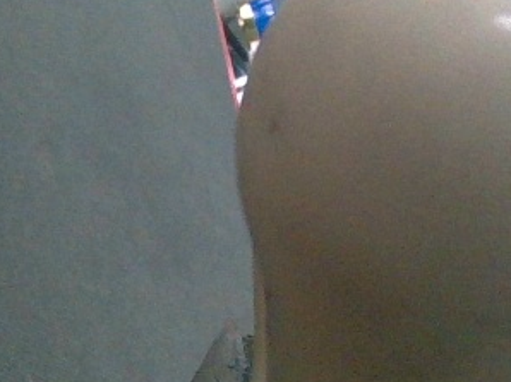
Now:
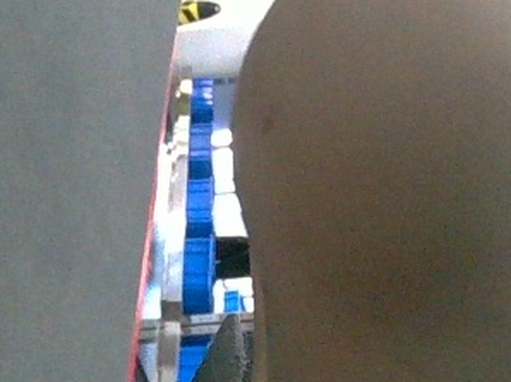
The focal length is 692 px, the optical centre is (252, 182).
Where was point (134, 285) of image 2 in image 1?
hidden
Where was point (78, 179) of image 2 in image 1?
[164, 171]
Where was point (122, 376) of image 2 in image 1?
hidden
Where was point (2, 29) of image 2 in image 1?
[34, 69]
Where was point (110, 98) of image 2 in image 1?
[167, 77]
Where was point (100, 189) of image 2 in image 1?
[190, 169]
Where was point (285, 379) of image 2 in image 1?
on the gripper
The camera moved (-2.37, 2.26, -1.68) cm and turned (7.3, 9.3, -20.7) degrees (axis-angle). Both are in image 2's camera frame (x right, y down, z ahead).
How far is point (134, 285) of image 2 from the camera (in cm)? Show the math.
In image 1: hidden, so can't triangulate
Depth: about 72.0 cm
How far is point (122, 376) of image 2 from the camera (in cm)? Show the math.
In image 1: hidden, so can't triangulate
Depth: about 63.8 cm
